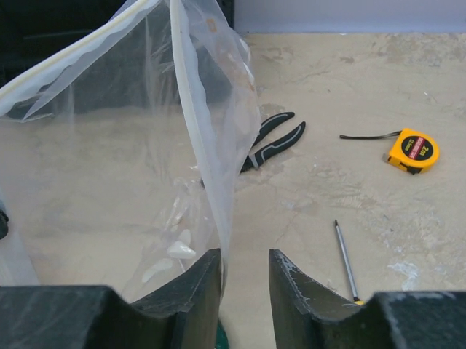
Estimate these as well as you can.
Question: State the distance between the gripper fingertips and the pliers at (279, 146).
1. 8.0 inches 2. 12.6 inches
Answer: 2

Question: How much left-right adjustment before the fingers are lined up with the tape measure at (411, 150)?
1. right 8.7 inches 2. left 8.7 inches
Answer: 1

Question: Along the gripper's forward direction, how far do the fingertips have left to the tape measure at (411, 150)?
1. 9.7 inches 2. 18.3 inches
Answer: 1

